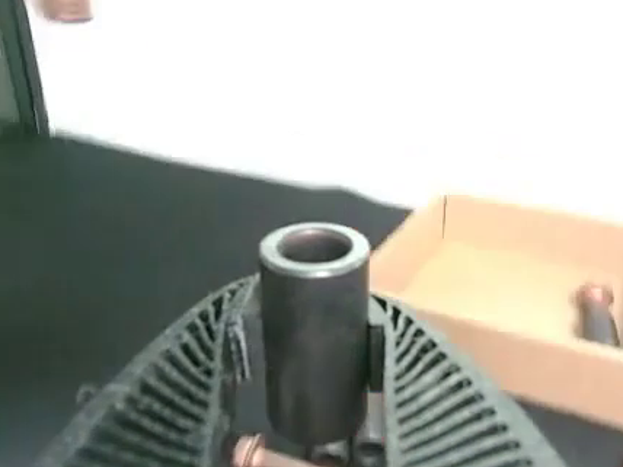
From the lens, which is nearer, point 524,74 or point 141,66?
point 524,74

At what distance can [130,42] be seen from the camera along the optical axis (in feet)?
2.151

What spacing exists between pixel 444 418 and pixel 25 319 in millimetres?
386

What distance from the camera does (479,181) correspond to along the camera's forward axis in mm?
516

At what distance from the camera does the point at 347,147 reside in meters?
0.570

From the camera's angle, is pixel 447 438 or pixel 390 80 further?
pixel 390 80

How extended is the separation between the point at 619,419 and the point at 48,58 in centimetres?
66.6

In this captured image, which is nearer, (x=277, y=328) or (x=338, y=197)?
(x=277, y=328)

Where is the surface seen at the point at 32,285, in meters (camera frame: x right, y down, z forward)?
(-0.192, 0.036, 0.465)

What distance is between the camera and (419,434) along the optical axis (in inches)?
3.61

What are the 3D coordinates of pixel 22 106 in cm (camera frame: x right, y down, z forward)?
(-33.8, -14.9, 78.0)

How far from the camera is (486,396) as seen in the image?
0.317 ft

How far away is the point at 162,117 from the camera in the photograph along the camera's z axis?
26.51 inches

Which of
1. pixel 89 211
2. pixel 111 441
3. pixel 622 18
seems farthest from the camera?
pixel 89 211

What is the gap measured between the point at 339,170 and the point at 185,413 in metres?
0.497

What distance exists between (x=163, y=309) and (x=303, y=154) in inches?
8.88

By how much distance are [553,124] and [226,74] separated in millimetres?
298

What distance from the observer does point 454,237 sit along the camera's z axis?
19.53 inches

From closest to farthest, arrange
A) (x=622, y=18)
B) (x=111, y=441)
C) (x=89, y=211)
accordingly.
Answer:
(x=111, y=441) → (x=622, y=18) → (x=89, y=211)

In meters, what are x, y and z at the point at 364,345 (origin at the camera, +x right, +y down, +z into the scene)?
(0.010, 0.021, 0.124)

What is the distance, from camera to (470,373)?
10.1 centimetres

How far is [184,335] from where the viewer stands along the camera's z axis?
0.112 metres

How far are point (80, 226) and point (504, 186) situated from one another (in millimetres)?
344
